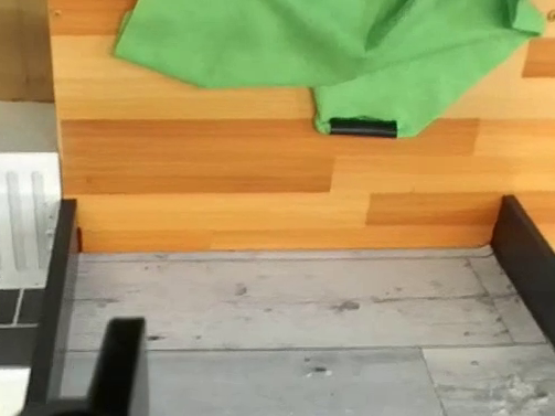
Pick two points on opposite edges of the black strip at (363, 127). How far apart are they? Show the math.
Real size ≈ 5.0 cm
Edges: (329, 125), (396, 129)
Size in pixels = √((396 - 329)² + (129 - 125)²) = 67 px
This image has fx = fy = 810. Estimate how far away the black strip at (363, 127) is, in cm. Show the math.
Distance from the camera = focal length · real size / size in pixels = 810 · 5.0 / 67 = 60.4 cm
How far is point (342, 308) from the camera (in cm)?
57.5
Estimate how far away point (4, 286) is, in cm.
63.7
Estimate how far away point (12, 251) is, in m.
0.624
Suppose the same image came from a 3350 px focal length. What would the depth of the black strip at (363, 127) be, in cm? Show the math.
Distance from the camera = focal length · real size / size in pixels = 3350 · 5.0 / 67 = 250.0 cm
